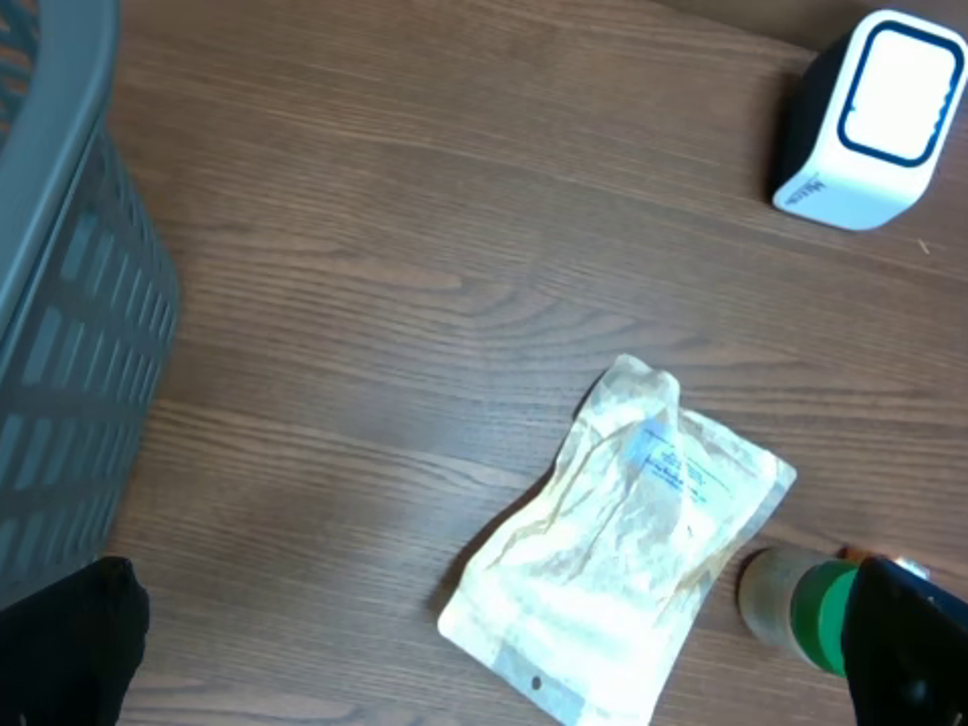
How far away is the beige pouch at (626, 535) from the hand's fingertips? about 35 cm
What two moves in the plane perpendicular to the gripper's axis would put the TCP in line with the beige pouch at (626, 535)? 10 cm to the right and 21 cm down
